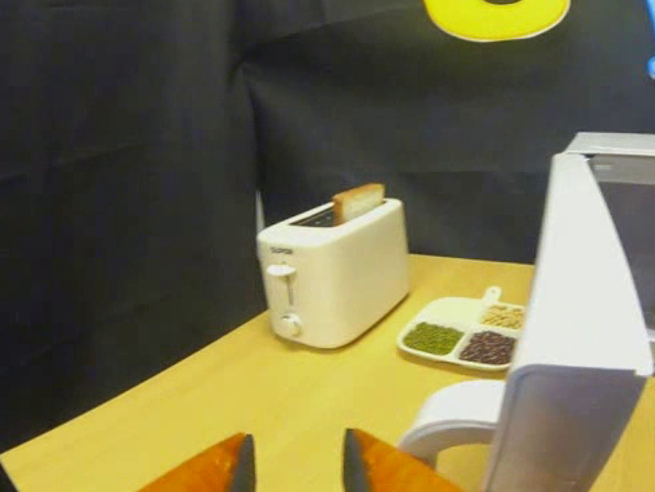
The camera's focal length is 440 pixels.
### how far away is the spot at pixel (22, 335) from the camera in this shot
24.1 in

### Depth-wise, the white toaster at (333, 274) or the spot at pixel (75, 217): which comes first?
the white toaster at (333, 274)

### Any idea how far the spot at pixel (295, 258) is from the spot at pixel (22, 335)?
20.9 in

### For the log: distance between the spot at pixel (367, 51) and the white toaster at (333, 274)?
21.7 in

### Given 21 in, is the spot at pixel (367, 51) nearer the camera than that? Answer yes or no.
no

